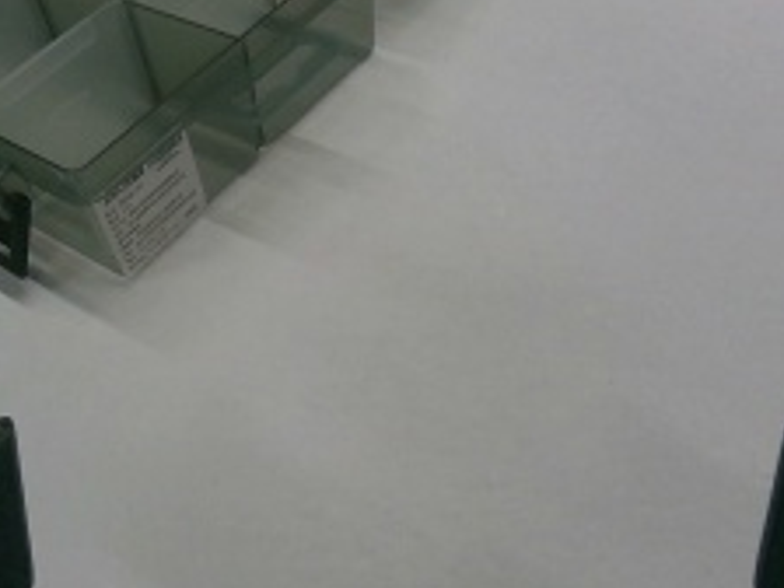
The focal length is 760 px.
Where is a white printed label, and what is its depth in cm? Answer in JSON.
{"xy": [152, 208], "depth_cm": 21.1}
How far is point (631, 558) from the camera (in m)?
0.164
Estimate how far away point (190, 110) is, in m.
0.201
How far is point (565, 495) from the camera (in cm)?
17.3
